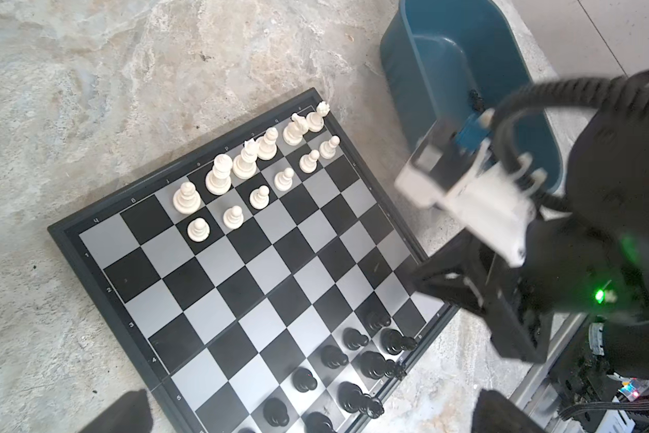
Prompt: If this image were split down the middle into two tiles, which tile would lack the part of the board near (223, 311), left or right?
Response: right

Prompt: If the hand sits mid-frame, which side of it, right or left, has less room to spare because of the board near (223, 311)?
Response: left

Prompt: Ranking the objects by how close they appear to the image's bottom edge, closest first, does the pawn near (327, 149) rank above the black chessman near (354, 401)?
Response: no

